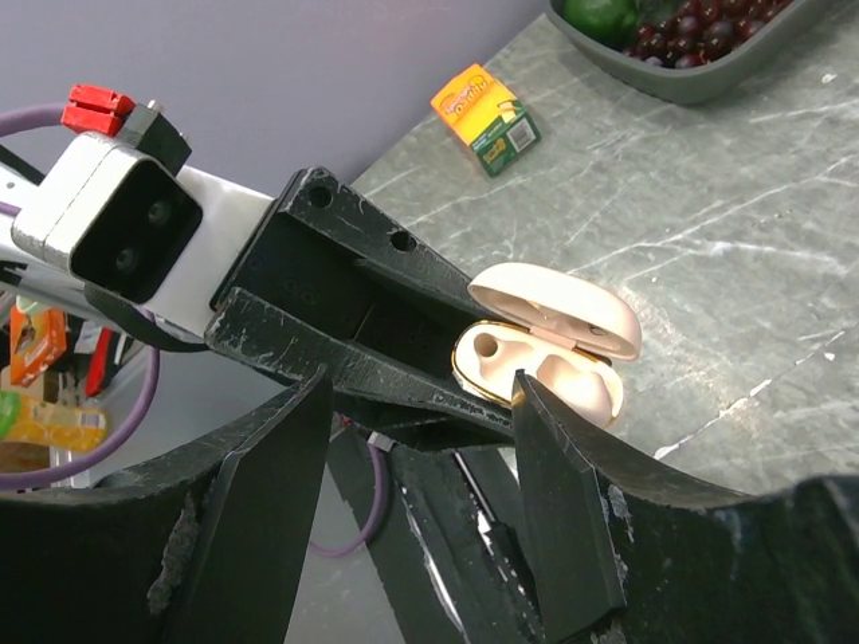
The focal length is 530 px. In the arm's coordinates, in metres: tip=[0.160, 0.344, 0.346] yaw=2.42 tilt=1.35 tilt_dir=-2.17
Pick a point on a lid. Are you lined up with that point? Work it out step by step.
Lid: pixel (550, 301)
Where the gripper would land if lowered straight down: (460, 406)
Error right in the image ≈ 0.038 m
Error up in the image ≈ 0.019 m
Image right, in the arm's axes = (cos(yaw), sin(yaw)) = (cos(2.42), sin(2.42)) = (-0.751, 0.661)
Image up, in the arm's axes = (-sin(yaw), cos(yaw)) = (-0.661, -0.751)
Move = error right × image right + error up × image up = 0.038 × (-0.751, 0.661) + 0.019 × (-0.661, -0.751) = (-0.041, 0.011) m
New position = tip + move = (0.160, 0.344) + (-0.041, 0.011) = (0.119, 0.355) m
Distance to move = √((-0.041)² + 0.011²) = 0.042 m
Lined up (within 0.02 m)? 0.042 ≥ 0.02, so no
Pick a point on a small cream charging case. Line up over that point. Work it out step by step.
Small cream charging case: pixel (568, 321)
Where the gripper would land if lowered straight down: (460, 406)
Error right in the image ≈ 0.039 m
Error up in the image ≈ 0.017 m
Image right, in the arm's axes = (cos(yaw), sin(yaw)) = (cos(2.42), sin(2.42)) = (-0.751, 0.661)
Image up, in the arm's axes = (-sin(yaw), cos(yaw)) = (-0.661, -0.751)
Move = error right × image right + error up × image up = 0.039 × (-0.751, 0.661) + 0.017 × (-0.661, -0.751) = (-0.041, 0.013) m
New position = tip + move = (0.160, 0.344) + (-0.041, 0.013) = (0.119, 0.357) m
Distance to move = √((-0.041)² + 0.013²) = 0.043 m
Lined up before the move (within 0.02 m)? 0.043 ≥ 0.02, so no
